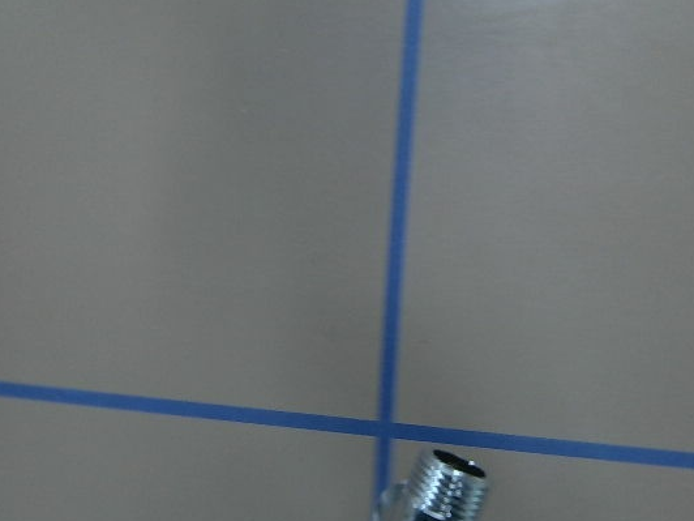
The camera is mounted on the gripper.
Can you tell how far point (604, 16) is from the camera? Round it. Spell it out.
Thirty-five centimetres.
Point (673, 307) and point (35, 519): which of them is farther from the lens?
Point (35, 519).
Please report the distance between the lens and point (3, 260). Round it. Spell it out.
Forty centimetres.
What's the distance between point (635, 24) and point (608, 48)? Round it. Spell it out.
Two centimetres.
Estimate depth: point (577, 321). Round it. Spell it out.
Thirty-six centimetres.
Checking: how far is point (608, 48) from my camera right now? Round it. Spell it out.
Thirty-five centimetres.
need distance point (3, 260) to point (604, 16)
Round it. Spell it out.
Forty centimetres.
